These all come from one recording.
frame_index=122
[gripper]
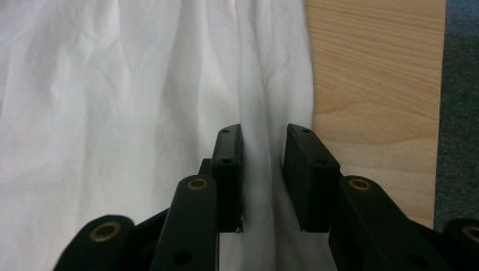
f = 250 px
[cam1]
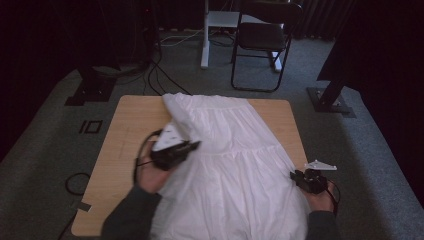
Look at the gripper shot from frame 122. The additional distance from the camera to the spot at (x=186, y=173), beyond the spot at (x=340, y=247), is 4.1 cm.
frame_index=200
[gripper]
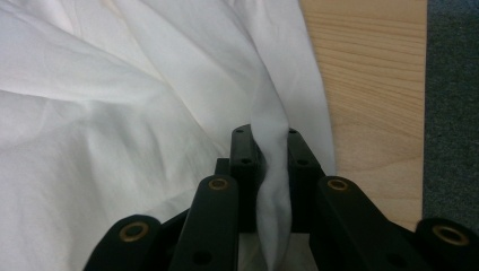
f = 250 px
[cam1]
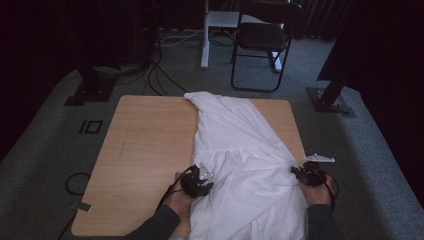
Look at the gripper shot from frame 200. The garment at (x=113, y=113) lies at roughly 14.8 cm from the camera.
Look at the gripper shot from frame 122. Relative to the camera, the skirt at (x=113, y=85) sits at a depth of 14.6 cm.
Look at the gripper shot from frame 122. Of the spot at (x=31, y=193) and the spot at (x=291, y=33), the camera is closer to the spot at (x=31, y=193).
